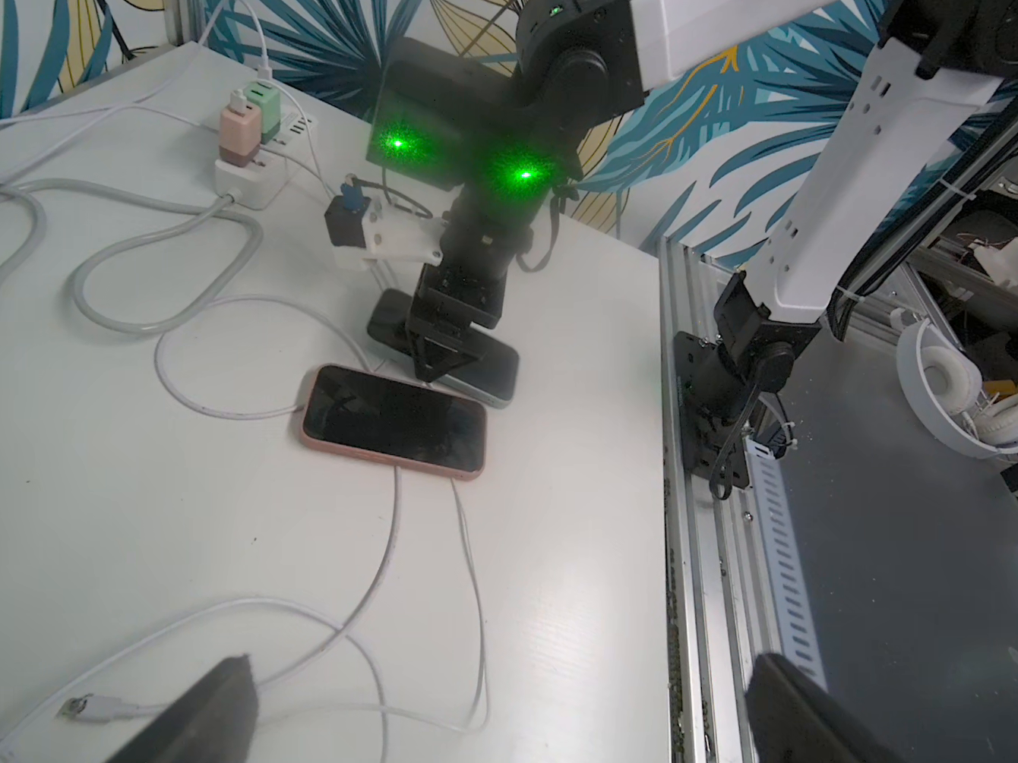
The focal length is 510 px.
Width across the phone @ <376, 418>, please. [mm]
about 71 mm
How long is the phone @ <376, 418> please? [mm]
about 147 mm
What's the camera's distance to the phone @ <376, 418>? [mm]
about 416 mm
